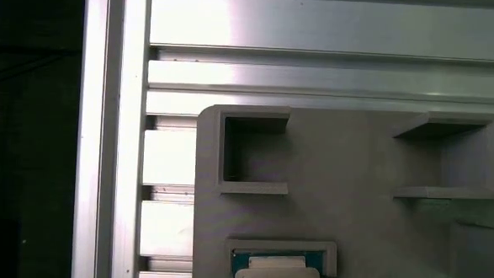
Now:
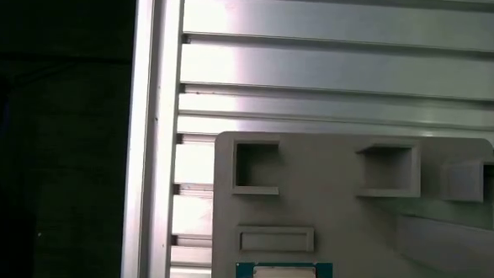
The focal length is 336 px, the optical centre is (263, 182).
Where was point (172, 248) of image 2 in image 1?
[141, 274]
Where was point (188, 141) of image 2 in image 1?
[163, 127]
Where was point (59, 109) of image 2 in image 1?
[44, 107]
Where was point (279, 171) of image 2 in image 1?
[287, 164]
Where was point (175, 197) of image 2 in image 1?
[145, 203]
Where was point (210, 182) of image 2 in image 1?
[193, 181]
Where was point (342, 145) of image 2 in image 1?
[373, 127]
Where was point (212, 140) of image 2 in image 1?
[194, 124]
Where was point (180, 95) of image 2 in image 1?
[150, 62]
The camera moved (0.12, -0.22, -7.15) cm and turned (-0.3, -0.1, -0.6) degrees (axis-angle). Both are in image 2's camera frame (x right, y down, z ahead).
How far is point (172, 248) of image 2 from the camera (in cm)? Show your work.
Same point in image 1: (141, 274)
Lens distortion: small
Without the rotation = (141, 274) rotated by (0.3, 0.1, 0.6) degrees = (141, 271)
Shift in x = 141 - 172 = -31 px
Pixels from centre = 141 - 263 = -122 px
Depth = (focal length * move right - pixels from centre * move ahead) / shift = (336 * 0.12 - (-122) * (-7.15)) / (-31) = (40.32 - 872.3) / (-31) = -831.98 / (-31) = 26.8 cm
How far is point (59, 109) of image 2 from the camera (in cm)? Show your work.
Same point in image 1: (44, 107)
Lens distortion: small
Without the rotation = (44, 107) rotated by (0.3, 0.1, 0.6) degrees = (45, 103)
Shift in x = 45 - 59 = -14 px
Pixels from centre = 45 - 263 = -218 px
Depth = (focal length * move right - pixels from centre * move ahead) / shift = (336 * 0.12 - (-218) * (-7.15)) / (-14) = (40.32 - 1558.7) / (-14) = -1518.38 / (-14) = 108.5 cm
